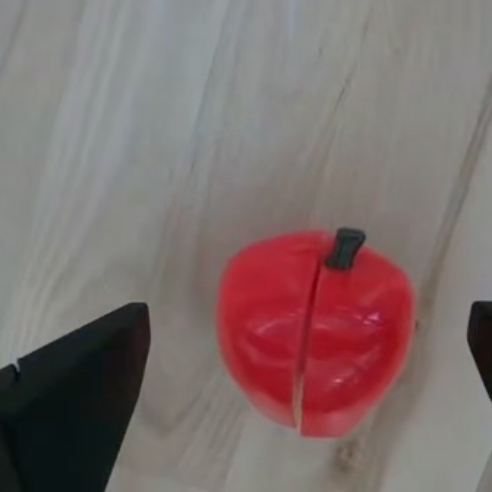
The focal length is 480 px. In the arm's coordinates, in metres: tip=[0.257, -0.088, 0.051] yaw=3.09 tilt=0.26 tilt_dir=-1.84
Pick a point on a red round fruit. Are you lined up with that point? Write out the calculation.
Red round fruit: pixel (314, 325)
Spot straight below the gripper: (309, 318)
Offset right in the picture ≈ 0.001 m
Offset up in the picture ≈ -0.002 m
Picture right, in the arm's axes = (cos(yaw), sin(yaw)) = (cos(3.09), sin(3.09)) = (-0.999, 0.052)
Picture up, in the arm's axes = (-sin(yaw), cos(yaw)) = (-0.052, -0.999)
Move = offset right * picture right + offset up * picture up = 0.001 * (-0.999, 0.052) + (-0.002) * (-0.052, -0.999) = (-0.001, 0.002) m
Goal = tip + move = (0.257, -0.088) + (-0.001, 0.002) = (0.256, -0.086) m
Distance to move = sqrt((-0.001)^2 + 0.002^2) = 0.002 m
Lined up (within 0.02 m)? 0.002 < 0.02, so yes
